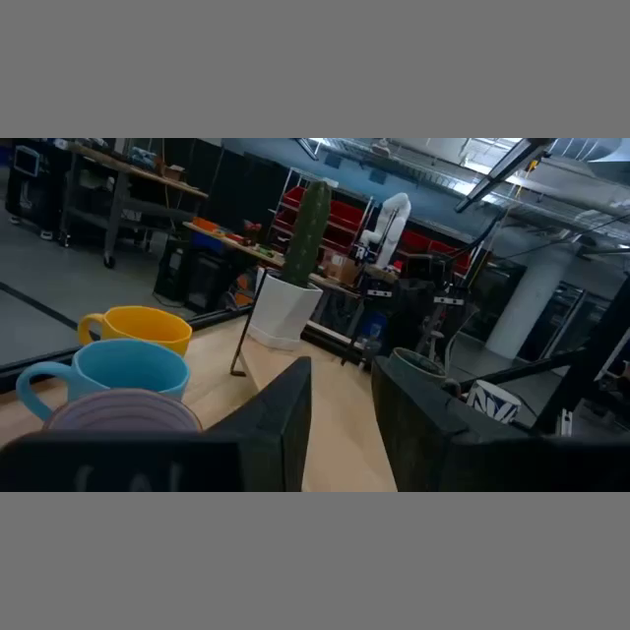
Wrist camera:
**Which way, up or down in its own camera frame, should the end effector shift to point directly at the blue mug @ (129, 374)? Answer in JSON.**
{"result": "down"}

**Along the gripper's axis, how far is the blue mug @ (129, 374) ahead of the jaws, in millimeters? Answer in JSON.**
{"result_mm": 157}

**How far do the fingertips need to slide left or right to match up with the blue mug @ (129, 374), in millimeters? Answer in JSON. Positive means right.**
{"right_mm": -182}

